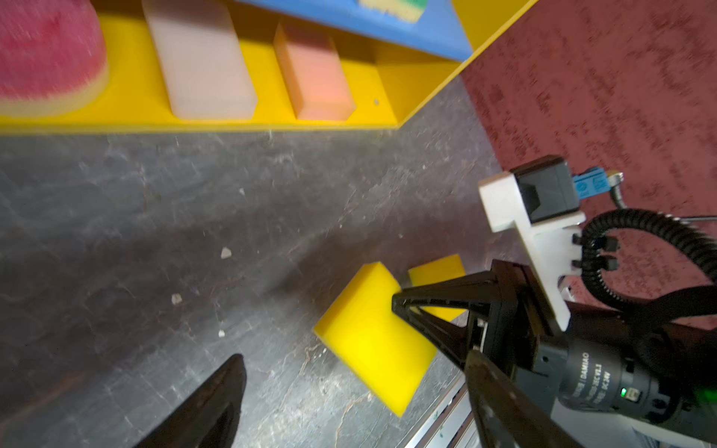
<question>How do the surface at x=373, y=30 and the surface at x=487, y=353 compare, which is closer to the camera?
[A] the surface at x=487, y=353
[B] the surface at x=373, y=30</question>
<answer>A</answer>
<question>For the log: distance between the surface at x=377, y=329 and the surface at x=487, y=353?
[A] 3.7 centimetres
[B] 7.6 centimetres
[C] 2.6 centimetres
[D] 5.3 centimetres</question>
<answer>B</answer>
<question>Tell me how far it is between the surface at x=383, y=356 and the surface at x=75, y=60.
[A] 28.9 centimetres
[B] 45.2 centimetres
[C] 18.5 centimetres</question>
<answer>A</answer>
